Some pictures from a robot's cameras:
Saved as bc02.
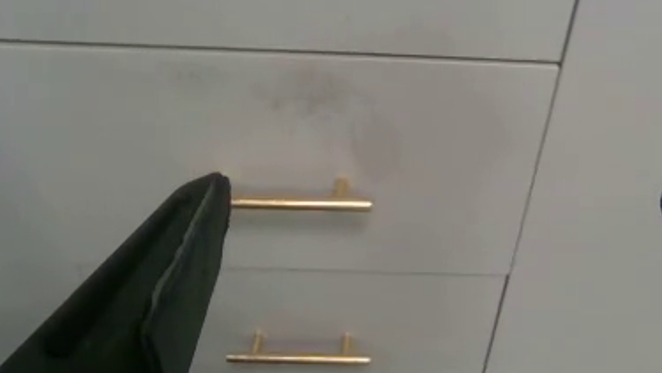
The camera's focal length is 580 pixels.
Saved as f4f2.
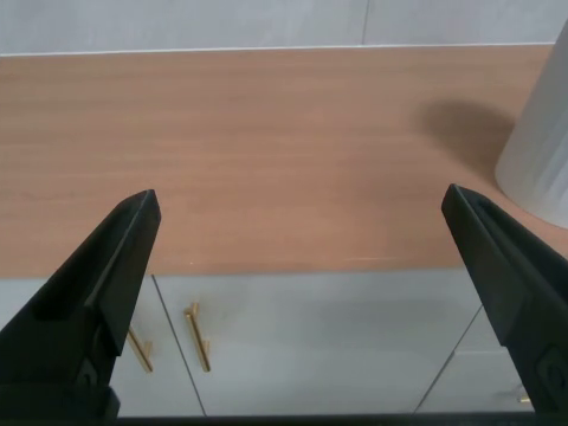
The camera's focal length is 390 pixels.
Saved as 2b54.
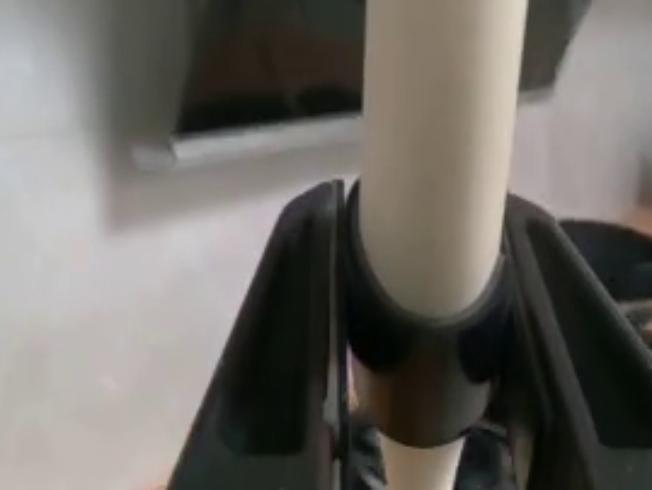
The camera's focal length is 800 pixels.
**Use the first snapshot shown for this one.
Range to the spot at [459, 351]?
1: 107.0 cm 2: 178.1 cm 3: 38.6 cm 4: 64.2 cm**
4

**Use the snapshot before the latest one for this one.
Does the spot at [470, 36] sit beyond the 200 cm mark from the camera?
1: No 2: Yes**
1

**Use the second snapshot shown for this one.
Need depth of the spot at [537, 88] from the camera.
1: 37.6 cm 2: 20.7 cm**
1

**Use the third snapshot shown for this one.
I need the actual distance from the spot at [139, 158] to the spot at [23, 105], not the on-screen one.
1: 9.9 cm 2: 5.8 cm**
1

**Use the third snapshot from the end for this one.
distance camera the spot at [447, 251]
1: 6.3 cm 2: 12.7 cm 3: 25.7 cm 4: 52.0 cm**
4

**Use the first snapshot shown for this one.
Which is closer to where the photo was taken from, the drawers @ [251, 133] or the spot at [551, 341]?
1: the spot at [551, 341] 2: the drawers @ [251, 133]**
2

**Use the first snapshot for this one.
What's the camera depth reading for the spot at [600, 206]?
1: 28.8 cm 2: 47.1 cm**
2

